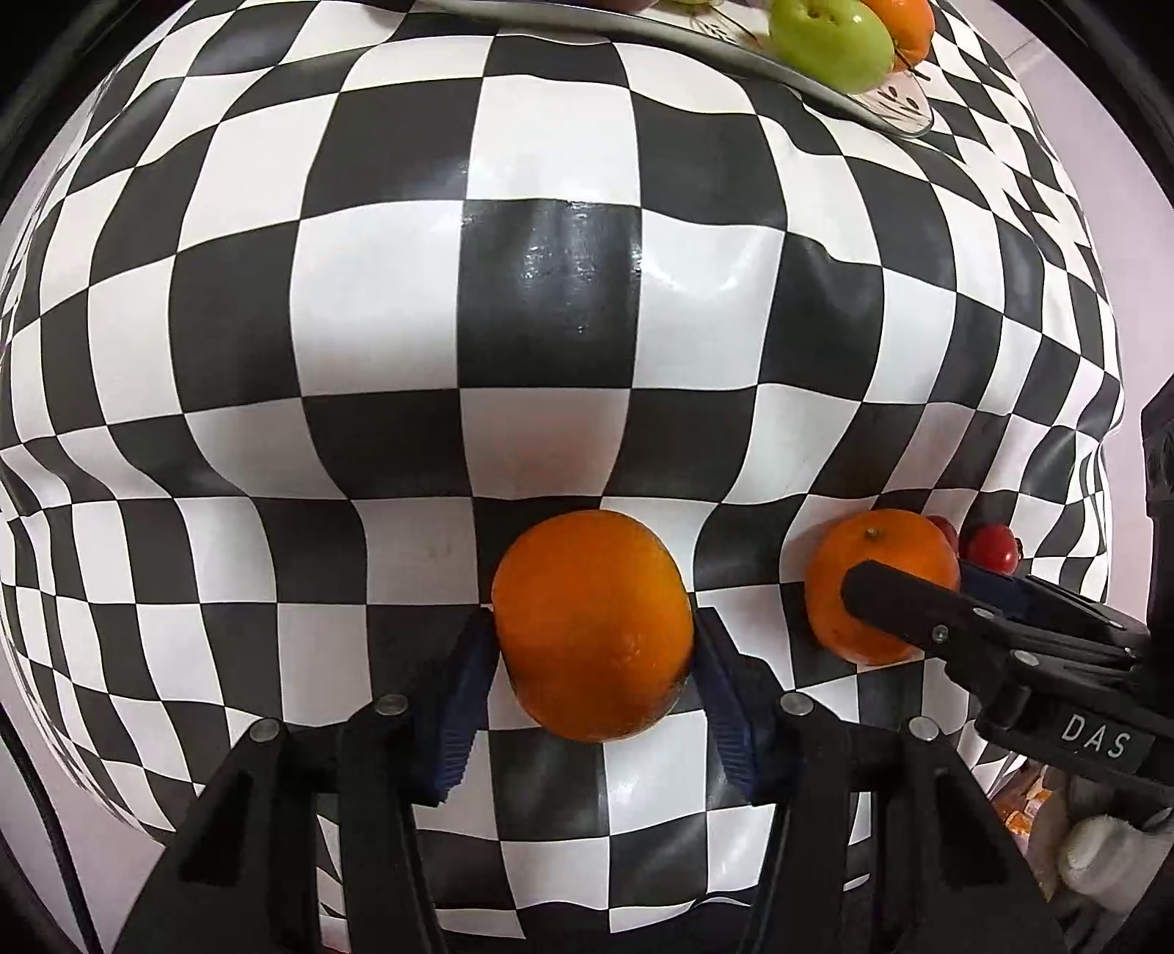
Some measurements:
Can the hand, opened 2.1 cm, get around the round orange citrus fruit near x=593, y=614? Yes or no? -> no
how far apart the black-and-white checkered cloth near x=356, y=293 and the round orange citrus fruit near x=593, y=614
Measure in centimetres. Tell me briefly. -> About 9.2 cm.
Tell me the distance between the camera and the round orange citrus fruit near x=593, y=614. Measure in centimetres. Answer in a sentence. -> It's 9.8 cm away.
